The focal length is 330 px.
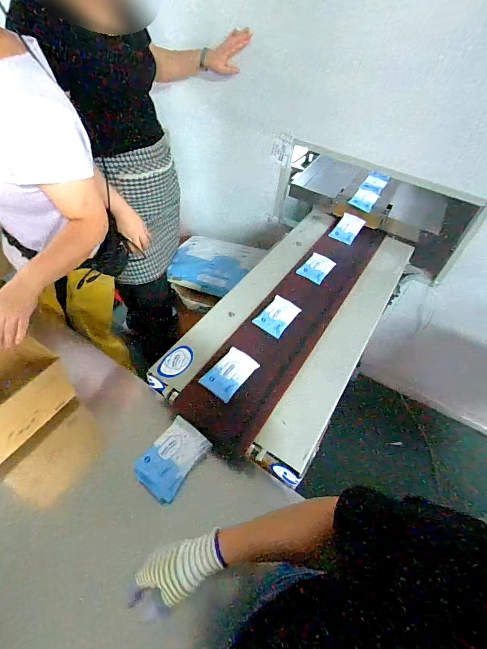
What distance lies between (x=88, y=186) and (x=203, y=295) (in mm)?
839

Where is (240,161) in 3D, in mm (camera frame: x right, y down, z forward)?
(-16, -818, 1658)

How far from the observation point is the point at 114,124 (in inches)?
43.05

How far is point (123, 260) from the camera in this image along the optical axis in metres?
1.189

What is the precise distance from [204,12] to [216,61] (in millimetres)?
165

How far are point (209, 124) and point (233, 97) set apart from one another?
0.182 meters

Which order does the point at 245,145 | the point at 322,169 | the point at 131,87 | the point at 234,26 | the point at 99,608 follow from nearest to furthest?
the point at 99,608 < the point at 131,87 < the point at 234,26 < the point at 245,145 < the point at 322,169

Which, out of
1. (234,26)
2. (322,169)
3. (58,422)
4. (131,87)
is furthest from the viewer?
(322,169)

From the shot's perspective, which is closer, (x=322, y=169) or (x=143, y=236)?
(x=143, y=236)

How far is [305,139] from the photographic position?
1739 mm

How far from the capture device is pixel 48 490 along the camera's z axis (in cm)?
81.0

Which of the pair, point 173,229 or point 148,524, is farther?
point 173,229

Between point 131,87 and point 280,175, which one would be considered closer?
point 131,87

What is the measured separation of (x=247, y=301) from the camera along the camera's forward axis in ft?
3.457

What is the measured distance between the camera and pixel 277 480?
2.591 ft

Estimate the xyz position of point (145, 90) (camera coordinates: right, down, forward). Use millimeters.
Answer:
(-336, -800, 1128)

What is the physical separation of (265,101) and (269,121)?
79 mm

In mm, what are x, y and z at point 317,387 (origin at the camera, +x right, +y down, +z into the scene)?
(187, 159, 829)

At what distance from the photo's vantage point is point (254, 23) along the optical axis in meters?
1.287

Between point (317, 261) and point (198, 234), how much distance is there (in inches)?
33.89

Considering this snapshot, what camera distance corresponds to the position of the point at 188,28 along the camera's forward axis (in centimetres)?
141.0

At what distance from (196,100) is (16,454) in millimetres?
1619

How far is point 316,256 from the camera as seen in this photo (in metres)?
1.347
